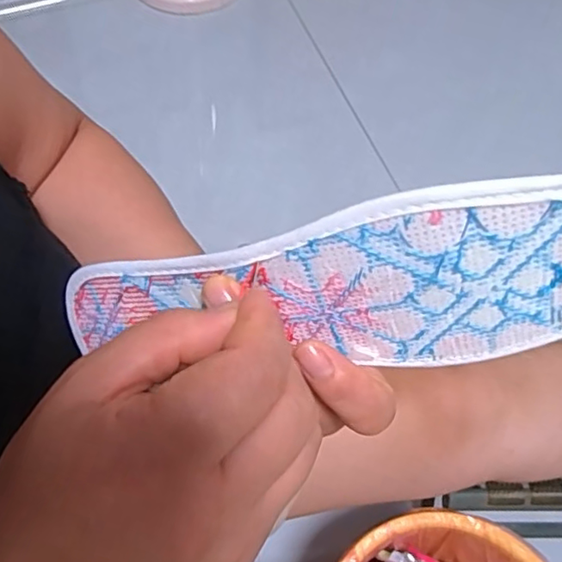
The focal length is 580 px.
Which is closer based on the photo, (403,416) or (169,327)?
(169,327)

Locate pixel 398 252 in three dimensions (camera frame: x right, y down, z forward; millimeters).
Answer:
(38, -8, 197)

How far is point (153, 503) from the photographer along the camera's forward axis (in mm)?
140

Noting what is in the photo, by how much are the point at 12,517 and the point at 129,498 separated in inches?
2.13

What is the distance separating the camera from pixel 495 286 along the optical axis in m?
0.20

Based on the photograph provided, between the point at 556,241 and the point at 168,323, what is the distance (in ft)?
0.40

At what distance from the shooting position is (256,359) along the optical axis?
160 millimetres

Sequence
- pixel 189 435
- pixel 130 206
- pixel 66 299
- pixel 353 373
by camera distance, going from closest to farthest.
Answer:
pixel 189 435 < pixel 353 373 < pixel 66 299 < pixel 130 206

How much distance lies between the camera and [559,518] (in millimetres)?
834

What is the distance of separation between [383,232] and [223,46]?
1.26 m

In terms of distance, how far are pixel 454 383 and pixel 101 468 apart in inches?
17.75

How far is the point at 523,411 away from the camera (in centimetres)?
56.4

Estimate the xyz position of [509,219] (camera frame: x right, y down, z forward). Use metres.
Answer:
(0.068, -0.017, 0.184)

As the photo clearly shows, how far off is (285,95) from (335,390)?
3.991 ft

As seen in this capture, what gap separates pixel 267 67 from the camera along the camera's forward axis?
1.33 metres

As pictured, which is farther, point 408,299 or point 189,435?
point 408,299

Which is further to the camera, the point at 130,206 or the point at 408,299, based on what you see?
the point at 130,206

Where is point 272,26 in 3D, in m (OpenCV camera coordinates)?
(-0.024, -0.533, 1.329)

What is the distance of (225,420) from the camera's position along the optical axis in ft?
0.49

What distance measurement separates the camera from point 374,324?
0.731 ft

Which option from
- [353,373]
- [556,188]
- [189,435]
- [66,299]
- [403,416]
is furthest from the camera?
[403,416]

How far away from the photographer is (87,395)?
0.17m

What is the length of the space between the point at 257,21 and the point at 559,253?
49.96 inches
